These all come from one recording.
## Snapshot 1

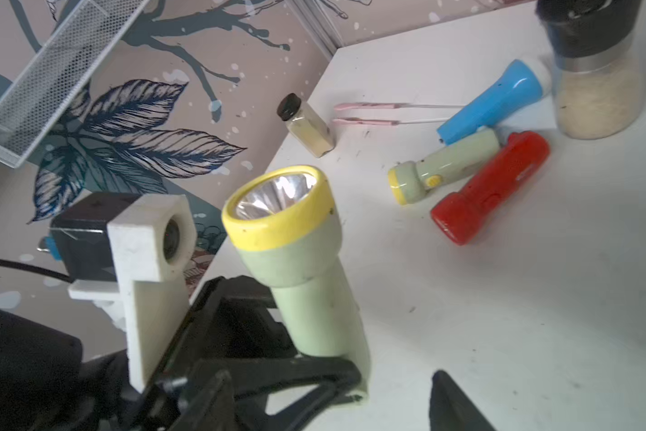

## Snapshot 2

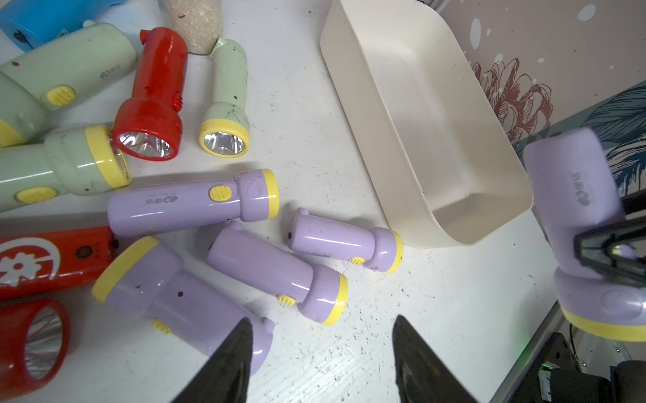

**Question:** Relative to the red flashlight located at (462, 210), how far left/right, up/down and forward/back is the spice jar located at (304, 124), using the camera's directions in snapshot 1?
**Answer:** 168 mm left / 129 mm up / 200 mm forward

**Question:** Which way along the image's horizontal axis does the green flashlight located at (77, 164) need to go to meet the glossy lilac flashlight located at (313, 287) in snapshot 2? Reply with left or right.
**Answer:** right

